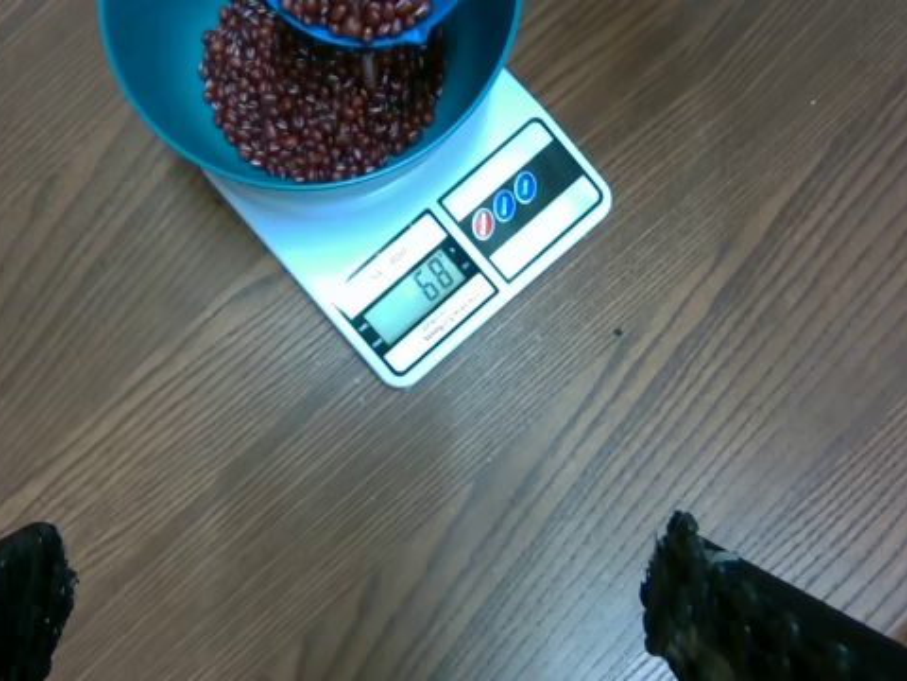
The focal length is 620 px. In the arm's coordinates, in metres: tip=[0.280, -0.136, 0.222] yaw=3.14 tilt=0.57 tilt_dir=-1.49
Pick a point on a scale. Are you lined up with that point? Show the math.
Scale: at (410, 248)
Spot straight below the gripper: (389, 453)
Error right in the picture ≈ 0.011 m
Error up in the picture ≈ 0.104 m
Picture right, in the arm's axes = (cos(yaw), sin(yaw)) = (cos(3.14), sin(3.14)) = (-1.000, 0.002)
Picture up, in the arm's axes = (-sin(yaw), cos(yaw)) = (-0.002, -1.000)
Move = error right * picture right + error up * picture up = 0.011 * (-1.000, 0.002) + 0.104 * (-0.002, -1.000) = (-0.011, -0.104) m
Target = tip + move = (0.280, -0.136) + (-0.011, -0.104) = (0.269, -0.240) m
Length of the move = sqrt((-0.011)^2 + (-0.104)^2) = 0.105 m
Lined up (within 0.02 m)? 0.105 >= 0.02, so no
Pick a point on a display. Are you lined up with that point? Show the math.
Display: at (435, 280)
Spot straight below the gripper: (389, 453)
Error right in the picture ≈ 0.024 m
Error up in the picture ≈ 0.088 m
Picture right, in the arm's axes = (cos(yaw), sin(yaw)) = (cos(3.14), sin(3.14)) = (-1.000, 0.002)
Picture up, in the arm's axes = (-sin(yaw), cos(yaw)) = (-0.002, -1.000)
Move = error right * picture right + error up * picture up = 0.024 * (-1.000, 0.002) + 0.088 * (-0.002, -1.000) = (-0.024, -0.088) m
Target = tip + move = (0.280, -0.136) + (-0.024, -0.088) = (0.256, -0.224) m
Length of the move = sqrt((-0.024)^2 + (-0.088)^2) = 0.091 m
Lined up (within 0.02 m)? 0.091 >= 0.02, so no
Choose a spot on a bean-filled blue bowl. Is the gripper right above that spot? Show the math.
Bean-filled blue bowl: at (154, 29)
Spot straight below the gripper: (389, 453)
Error right in the picture ≈ -0.103 m
Error up in the picture ≈ 0.190 m
Picture right, in the arm's axes = (cos(yaw), sin(yaw)) = (cos(3.14), sin(3.14)) = (-1.000, 0.002)
Picture up, in the arm's axes = (-sin(yaw), cos(yaw)) = (-0.002, -1.000)
Move = error right * picture right + error up * picture up = -0.103 * (-1.000, 0.002) + 0.190 * (-0.002, -1.000) = (0.103, -0.190) m
Target = tip + move = (0.280, -0.136) + (0.103, -0.190) = (0.383, -0.326) m
Length of the move = sqrt(0.103^2 + (-0.190)^2) = 0.216 m
Lined up (within 0.02 m)? 0.216 >= 0.02, so no
